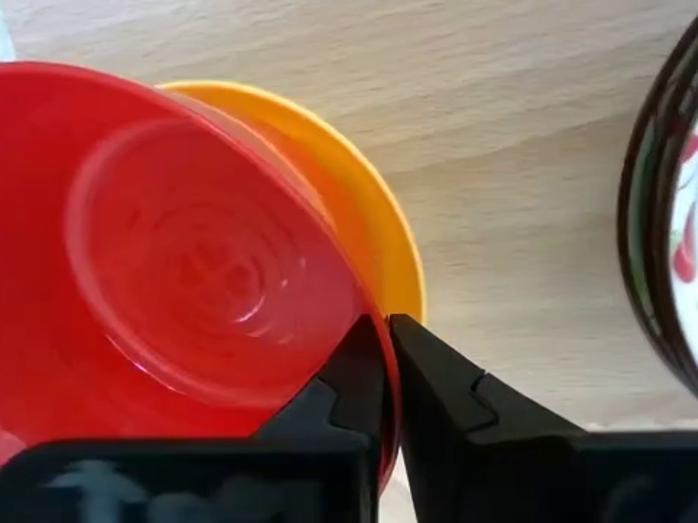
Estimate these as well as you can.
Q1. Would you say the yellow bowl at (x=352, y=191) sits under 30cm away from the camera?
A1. yep

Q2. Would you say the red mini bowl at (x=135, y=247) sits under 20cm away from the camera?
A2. yep

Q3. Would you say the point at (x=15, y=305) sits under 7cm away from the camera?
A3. nope

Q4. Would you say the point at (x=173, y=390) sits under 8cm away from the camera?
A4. nope

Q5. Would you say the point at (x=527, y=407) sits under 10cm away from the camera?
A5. yep

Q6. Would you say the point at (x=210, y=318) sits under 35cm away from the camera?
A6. yep

